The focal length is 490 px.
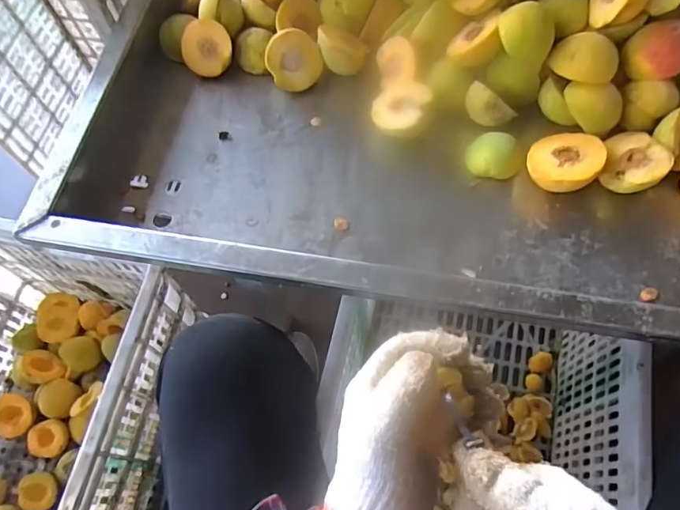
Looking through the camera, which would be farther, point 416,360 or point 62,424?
point 62,424

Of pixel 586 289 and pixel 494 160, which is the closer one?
pixel 586 289

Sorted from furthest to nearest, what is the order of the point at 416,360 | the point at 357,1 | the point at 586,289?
1. the point at 357,1
2. the point at 586,289
3. the point at 416,360

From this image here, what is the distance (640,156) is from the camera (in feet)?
1.60

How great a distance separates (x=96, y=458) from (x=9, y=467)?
1.251 feet

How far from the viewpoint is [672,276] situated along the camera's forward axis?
462 millimetres

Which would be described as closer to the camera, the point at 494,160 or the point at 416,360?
the point at 416,360

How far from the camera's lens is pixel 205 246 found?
0.44 meters

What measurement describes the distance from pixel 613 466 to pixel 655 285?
0.24 m

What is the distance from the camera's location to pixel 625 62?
1.695 feet

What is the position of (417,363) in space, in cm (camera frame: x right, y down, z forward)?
(4.4, 6.3, 27.9)

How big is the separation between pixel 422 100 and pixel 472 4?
3.93 inches

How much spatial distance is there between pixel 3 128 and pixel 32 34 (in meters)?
0.17

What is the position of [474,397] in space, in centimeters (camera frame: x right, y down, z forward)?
(8.8, 9.3, 31.4)

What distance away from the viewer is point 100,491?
59.2 centimetres

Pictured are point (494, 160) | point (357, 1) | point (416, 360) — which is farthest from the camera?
point (357, 1)

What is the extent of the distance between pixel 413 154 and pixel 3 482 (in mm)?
842

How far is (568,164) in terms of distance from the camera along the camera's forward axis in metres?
0.49

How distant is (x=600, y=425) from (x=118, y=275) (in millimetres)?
712

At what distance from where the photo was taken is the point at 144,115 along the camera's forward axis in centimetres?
58.4

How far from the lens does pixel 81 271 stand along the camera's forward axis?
788 millimetres

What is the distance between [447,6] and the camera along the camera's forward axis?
52.6cm

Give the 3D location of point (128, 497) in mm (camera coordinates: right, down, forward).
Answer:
(-302, 347, 674)
